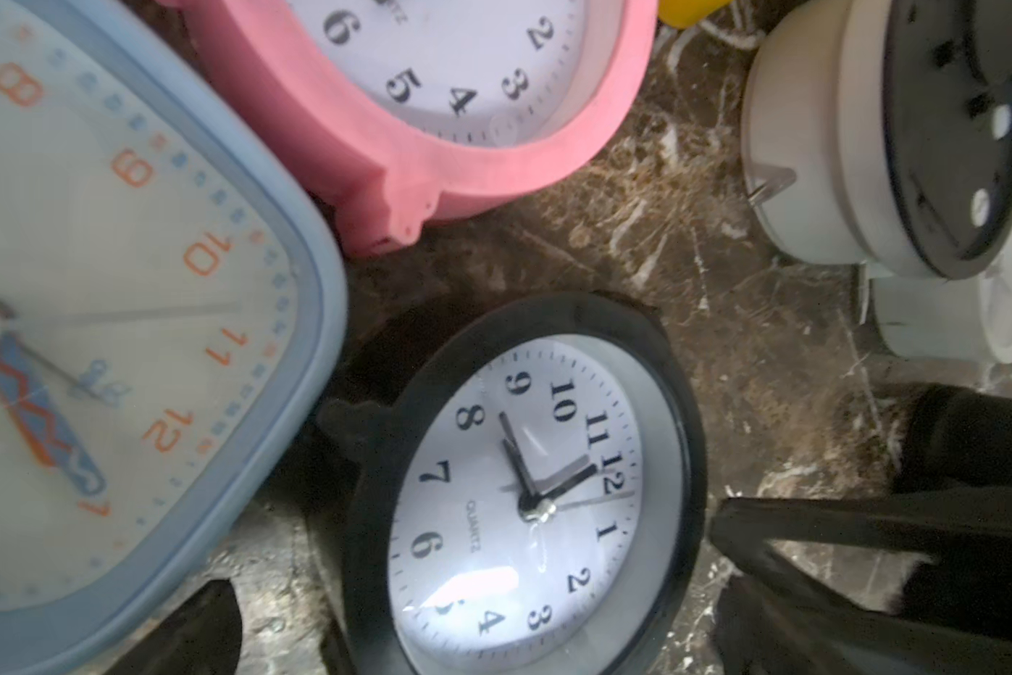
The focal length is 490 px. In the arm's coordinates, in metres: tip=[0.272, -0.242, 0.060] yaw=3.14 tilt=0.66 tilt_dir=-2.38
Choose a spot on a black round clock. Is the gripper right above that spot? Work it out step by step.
Black round clock: at (519, 431)
Where the gripper would land: (436, 563)
Offset right in the image ≈ 0.023 m
Offset up in the image ≈ 0.026 m
Image right, in the arm's axes = (cos(yaw), sin(yaw)) = (cos(3.14), sin(3.14)) = (-1.000, 0.002)
Image up, in the arm's axes = (-sin(yaw), cos(yaw)) = (-0.002, -1.000)
Move = offset right × image right + offset up × image up = 0.023 × (-1.000, 0.002) + 0.026 × (-0.002, -1.000) = (-0.023, -0.026) m
Target = tip + move = (0.272, -0.242) + (-0.023, -0.026) = (0.249, -0.268) m
Distance to move = √((-0.023)² + (-0.026)²) = 0.035 m
Lined up (within 0.02 m)? 0.035 ≥ 0.02, so no
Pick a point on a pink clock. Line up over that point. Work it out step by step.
Pink clock: at (423, 40)
Where the gripper would land: (436, 563)
Offset right in the image ≈ -0.002 m
Offset up in the image ≈ 0.110 m
Image right, in the arm's axes = (cos(yaw), sin(yaw)) = (cos(3.14), sin(3.14)) = (-1.000, 0.002)
Image up, in the arm's axes = (-sin(yaw), cos(yaw)) = (-0.002, -1.000)
Move = offset right × image right + offset up × image up = -0.002 × (-1.000, 0.002) + 0.110 × (-0.002, -1.000) = (0.002, -0.110) m
Target = tip + move = (0.272, -0.242) + (0.002, -0.110) = (0.274, -0.352) m
Distance to move = √(0.002² + (-0.110)²) = 0.110 m
Lined up to begin with (within 0.02 m)? 0.110 ≥ 0.02, so no
